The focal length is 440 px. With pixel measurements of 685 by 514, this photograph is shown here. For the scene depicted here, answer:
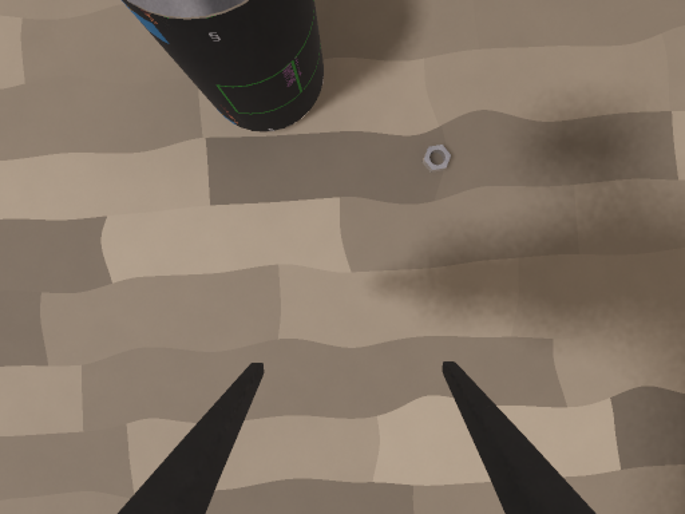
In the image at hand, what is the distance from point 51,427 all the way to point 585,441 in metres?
0.296

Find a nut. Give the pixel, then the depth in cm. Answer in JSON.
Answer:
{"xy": [442, 153], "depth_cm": 24.2}

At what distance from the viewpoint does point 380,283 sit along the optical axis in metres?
0.246

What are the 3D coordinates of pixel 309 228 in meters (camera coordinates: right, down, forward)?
(-0.018, -0.016, 0.247)

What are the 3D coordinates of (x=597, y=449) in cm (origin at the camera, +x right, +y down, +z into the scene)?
(13.9, 10.5, 24.2)

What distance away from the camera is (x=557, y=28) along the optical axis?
0.246 metres

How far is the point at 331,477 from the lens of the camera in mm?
245

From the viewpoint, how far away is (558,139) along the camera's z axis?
24.5cm

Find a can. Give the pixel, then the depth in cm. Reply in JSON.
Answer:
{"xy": [244, 54], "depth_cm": 15.7}

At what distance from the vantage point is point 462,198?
0.806 ft

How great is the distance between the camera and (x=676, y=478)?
24.1 centimetres

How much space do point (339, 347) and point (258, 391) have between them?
0.051m

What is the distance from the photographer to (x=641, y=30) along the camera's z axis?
0.804 ft

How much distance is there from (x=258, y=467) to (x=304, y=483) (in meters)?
0.027

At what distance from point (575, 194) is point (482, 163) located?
54 mm

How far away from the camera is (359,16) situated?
0.815ft
